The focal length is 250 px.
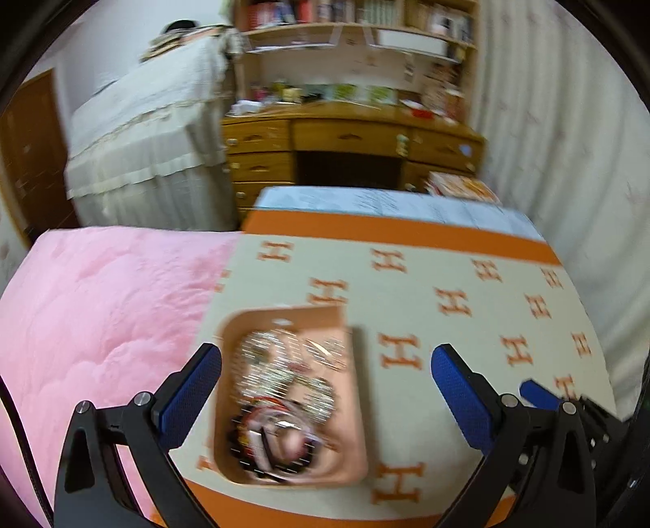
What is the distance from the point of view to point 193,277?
1.705 ft

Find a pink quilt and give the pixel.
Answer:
[102, 309]

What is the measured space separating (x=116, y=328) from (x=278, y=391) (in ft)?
1.568

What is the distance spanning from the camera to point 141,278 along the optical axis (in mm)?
522

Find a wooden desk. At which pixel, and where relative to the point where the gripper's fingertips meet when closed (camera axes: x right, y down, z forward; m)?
[349, 137], offset (0.110, -0.609, 0.795)

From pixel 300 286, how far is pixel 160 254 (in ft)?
1.585

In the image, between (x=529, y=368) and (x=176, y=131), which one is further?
(x=176, y=131)

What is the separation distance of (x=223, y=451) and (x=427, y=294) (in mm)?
309

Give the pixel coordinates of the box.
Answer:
(354, 390)

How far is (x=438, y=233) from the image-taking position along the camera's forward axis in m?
0.415

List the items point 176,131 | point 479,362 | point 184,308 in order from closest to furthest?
1. point 479,362
2. point 184,308
3. point 176,131

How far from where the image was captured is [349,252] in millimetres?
380

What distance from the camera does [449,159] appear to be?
89.7 cm

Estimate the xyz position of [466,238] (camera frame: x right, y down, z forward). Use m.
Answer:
(0.267, -0.070, 0.408)

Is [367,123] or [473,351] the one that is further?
[367,123]

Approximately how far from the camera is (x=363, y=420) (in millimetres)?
216

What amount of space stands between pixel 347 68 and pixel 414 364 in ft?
5.013

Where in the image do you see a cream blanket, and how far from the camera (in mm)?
(467, 325), 285 mm

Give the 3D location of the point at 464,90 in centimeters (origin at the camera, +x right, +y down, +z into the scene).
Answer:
(73.9, -97.4, 88.5)

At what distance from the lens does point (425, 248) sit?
1.270 ft

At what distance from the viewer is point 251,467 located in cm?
17.2
